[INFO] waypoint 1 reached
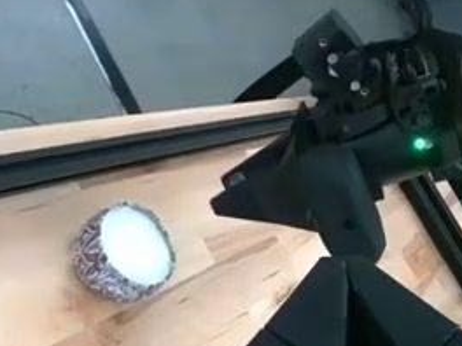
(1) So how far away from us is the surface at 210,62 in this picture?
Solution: 2.26 m
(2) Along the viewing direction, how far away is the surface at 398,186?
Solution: 0.79 m
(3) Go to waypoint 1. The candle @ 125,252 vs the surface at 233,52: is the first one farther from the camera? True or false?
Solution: false
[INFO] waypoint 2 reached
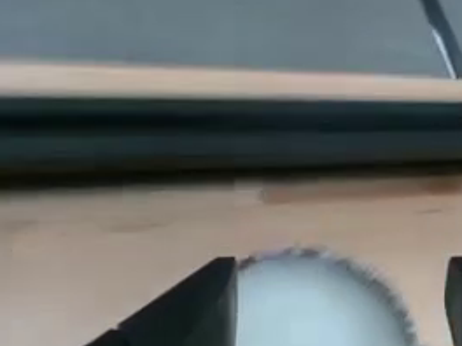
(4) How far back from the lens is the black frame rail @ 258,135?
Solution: 0.18 m
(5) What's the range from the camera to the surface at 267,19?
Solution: 1.29 m
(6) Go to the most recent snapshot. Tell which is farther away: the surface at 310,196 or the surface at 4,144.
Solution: the surface at 310,196
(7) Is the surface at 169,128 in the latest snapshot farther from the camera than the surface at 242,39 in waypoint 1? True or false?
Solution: false
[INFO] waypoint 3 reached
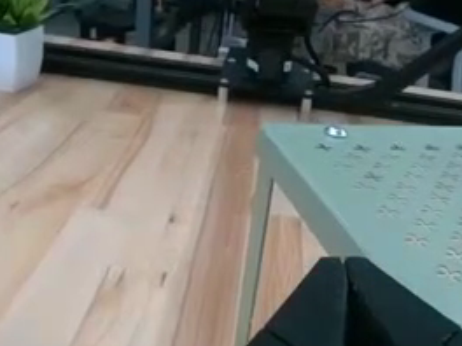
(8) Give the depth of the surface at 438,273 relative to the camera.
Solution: 0.14 m
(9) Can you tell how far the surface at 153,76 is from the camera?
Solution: 0.74 m
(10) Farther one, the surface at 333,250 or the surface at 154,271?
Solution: the surface at 154,271
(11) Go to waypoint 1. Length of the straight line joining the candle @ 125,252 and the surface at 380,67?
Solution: 0.19 m
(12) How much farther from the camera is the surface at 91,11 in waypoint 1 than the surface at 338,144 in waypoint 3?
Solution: 1.71 m
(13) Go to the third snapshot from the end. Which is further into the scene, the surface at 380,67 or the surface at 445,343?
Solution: the surface at 380,67
